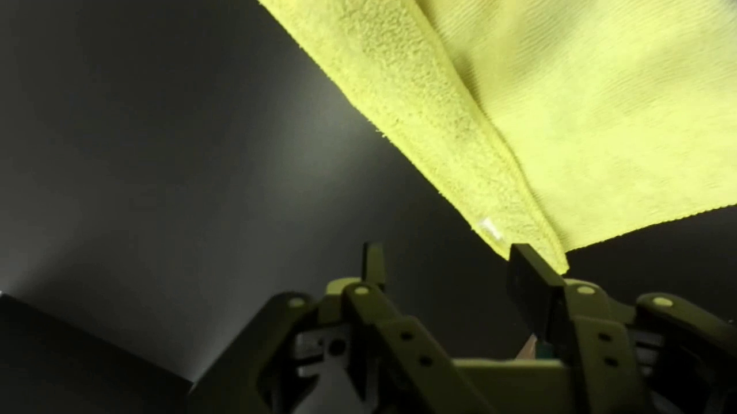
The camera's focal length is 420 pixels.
The range from the camera to the surface at (355, 272) is 0.32 meters.
The 3D distance between the surface at (118, 65) and the surface at (263, 374) comes to 0.25 meters.
The estimated depth of the surface at (396, 294) from the camera is 0.33 meters.
From the viewpoint of this photo, the surface at (263, 374) is 0.09 meters away.
The real-world distance between the surface at (384, 336) and the surface at (260, 270) is approximately 0.26 meters.
